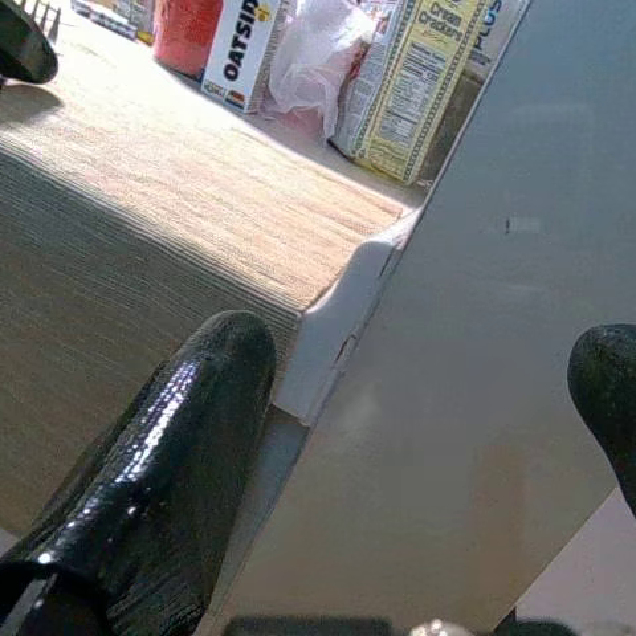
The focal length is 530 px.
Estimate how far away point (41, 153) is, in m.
0.196
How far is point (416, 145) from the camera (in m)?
0.516
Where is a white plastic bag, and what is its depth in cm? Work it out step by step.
Location: (326, 29)
Edge pixels: (279, 47), (346, 73)
Apparent size = sqrt((346 - 279)**2 + (73 - 47)**2) = 72 px
Real size ~ 6.4 cm
Distance from the camera = focal length * real size / apparent size = 530 * 6.4 / 72 = 47.1 cm
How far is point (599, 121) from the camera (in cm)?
14.1
